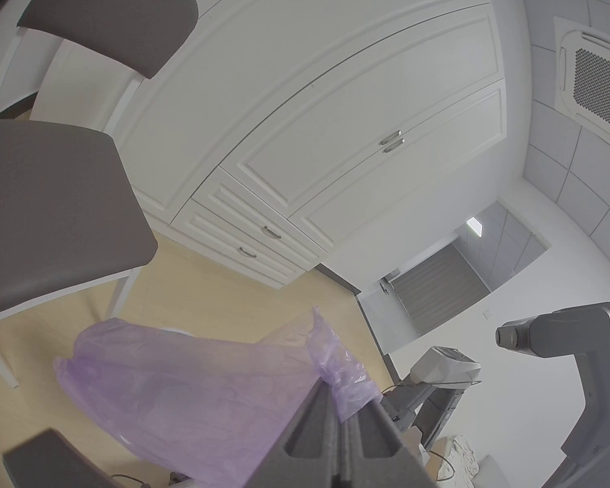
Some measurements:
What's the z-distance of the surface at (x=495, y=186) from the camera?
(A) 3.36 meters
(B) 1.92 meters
(B) 1.92 meters
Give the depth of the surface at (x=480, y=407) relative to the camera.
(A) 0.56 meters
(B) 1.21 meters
(B) 1.21 meters
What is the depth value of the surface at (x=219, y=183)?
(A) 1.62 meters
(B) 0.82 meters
(B) 0.82 meters
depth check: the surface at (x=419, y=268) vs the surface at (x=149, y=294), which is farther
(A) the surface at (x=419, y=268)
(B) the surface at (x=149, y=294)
(A) the surface at (x=419, y=268)
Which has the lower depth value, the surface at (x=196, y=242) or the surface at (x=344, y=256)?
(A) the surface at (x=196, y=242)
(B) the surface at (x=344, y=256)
(A) the surface at (x=196, y=242)
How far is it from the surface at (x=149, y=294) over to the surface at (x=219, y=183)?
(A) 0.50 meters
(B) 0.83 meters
(A) 0.50 meters
